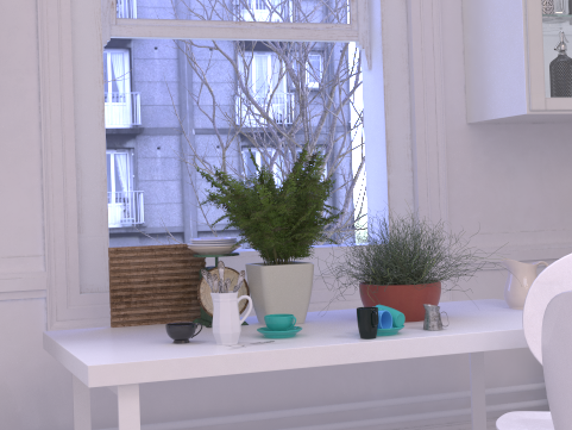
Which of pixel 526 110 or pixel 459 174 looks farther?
pixel 459 174

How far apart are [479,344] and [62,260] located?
137 cm

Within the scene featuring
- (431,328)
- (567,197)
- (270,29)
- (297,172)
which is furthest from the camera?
(567,197)

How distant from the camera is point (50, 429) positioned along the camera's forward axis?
3355 millimetres

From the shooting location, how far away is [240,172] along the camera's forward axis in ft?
23.3

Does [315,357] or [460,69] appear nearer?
[315,357]

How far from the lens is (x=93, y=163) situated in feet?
11.3

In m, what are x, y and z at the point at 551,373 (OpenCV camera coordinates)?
(0.39, 0.23, 1.56)

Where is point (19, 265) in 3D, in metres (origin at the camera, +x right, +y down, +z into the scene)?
(-0.84, 0.16, 3.31)

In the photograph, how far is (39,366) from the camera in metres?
3.34

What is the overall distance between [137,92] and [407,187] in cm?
339

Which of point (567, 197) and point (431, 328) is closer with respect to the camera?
point (431, 328)

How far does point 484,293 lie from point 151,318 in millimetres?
1369

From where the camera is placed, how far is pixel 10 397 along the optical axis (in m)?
3.31

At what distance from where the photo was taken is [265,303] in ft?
9.86

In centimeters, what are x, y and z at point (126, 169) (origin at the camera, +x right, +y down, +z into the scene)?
(-104, -29, 682)

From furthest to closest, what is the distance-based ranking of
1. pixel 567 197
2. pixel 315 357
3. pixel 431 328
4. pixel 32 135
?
pixel 567 197, pixel 32 135, pixel 431 328, pixel 315 357

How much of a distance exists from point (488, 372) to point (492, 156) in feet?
2.60

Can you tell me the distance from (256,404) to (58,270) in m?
0.82

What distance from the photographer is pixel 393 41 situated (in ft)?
12.5

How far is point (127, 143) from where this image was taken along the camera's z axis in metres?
6.83

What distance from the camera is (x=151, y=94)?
688 cm

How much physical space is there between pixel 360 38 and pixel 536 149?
2.59 ft
